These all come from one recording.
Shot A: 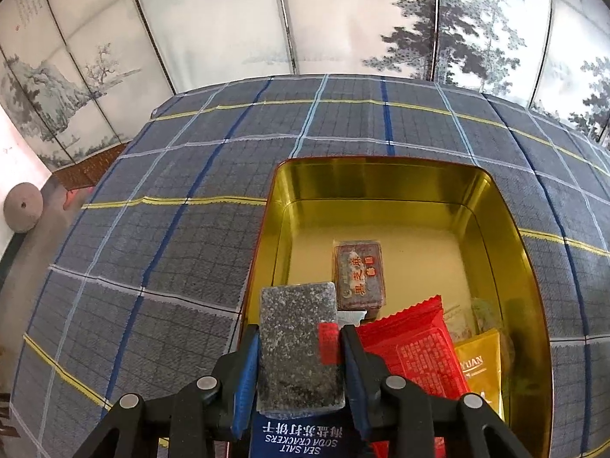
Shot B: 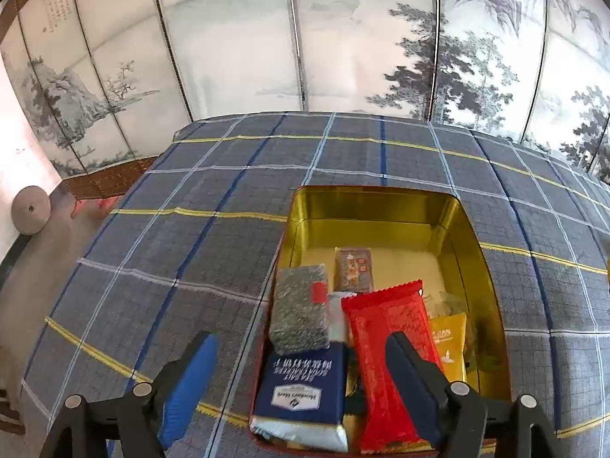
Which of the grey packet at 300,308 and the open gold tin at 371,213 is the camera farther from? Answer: open gold tin
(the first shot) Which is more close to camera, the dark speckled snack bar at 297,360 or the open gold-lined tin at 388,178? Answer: dark speckled snack bar
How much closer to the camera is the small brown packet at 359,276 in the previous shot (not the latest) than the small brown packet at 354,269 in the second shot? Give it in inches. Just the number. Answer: 2.5
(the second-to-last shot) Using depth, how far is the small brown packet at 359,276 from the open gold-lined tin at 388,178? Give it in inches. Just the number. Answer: 3.6
